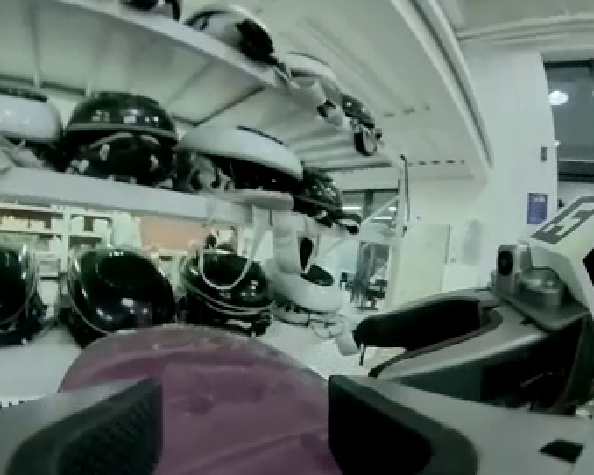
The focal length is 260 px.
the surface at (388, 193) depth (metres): 5.092
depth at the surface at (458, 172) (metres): 3.946
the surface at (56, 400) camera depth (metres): 0.042
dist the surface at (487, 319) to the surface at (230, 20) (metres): 0.842
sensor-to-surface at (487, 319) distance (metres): 0.175
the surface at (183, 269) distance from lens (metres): 0.918
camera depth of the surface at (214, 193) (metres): 0.686
